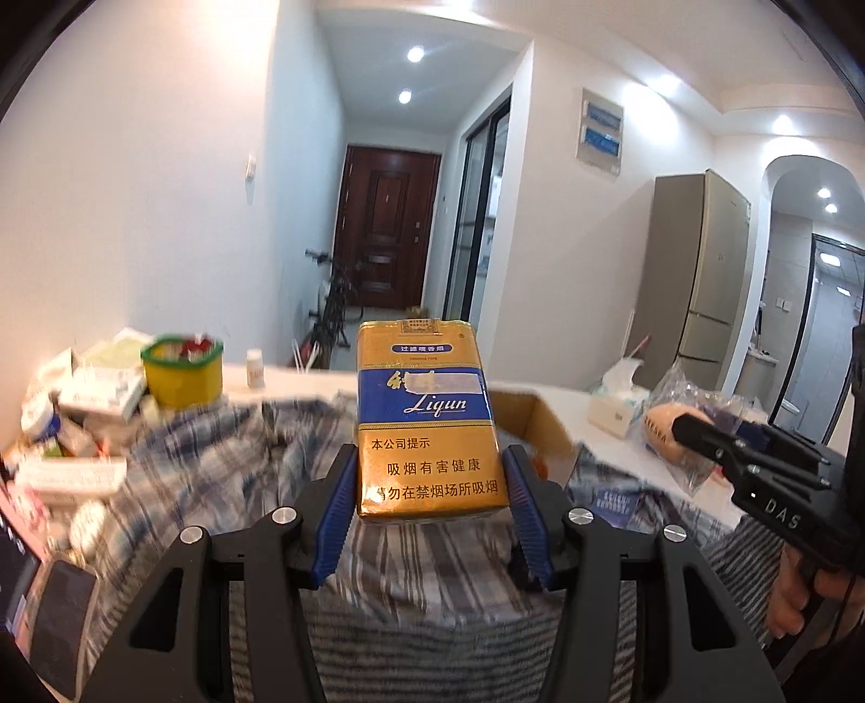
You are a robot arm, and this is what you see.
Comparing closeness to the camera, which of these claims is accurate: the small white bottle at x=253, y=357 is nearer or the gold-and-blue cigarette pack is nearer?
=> the gold-and-blue cigarette pack is nearer
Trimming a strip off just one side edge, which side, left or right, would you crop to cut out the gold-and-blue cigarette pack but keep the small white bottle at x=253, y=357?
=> right
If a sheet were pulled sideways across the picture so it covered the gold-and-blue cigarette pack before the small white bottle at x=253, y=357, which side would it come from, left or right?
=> right
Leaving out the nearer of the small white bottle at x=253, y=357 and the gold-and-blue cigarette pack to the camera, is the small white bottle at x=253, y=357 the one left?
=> yes
